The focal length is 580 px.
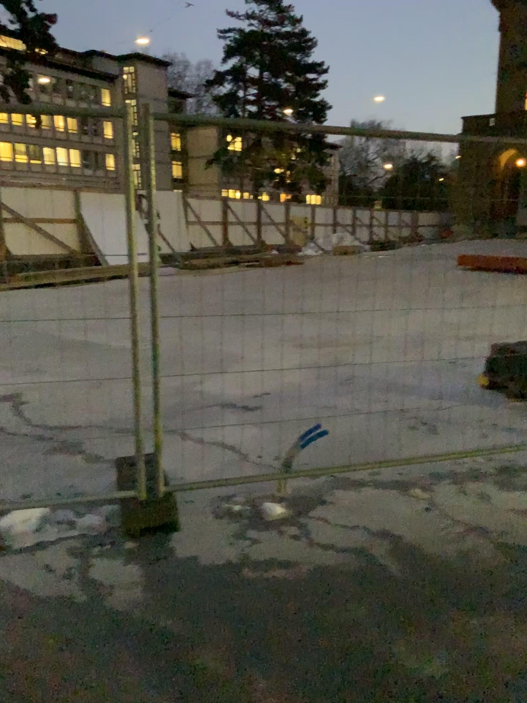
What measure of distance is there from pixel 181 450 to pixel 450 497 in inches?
65.9

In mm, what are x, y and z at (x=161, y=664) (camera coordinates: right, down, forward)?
(-349, 1114, 2018)

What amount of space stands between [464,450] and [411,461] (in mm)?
435

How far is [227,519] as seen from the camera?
9.78 ft

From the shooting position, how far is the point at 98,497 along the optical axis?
3.05m

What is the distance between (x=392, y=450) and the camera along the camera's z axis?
389cm

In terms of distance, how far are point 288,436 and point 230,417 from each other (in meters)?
0.53

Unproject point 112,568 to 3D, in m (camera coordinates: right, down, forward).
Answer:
(-0.66, 0.98, 2.54)

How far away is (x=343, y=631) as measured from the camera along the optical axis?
87.0 inches

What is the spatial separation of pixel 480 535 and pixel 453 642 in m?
0.84

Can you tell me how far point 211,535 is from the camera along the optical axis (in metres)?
2.82

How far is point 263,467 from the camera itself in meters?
3.61

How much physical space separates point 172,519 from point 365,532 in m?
0.97

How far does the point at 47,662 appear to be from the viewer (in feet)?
6.61

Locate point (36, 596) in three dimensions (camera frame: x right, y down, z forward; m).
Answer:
(-0.92, 1.02, 2.35)

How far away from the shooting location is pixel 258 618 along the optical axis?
2.27 m

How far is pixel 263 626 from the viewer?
2.23m
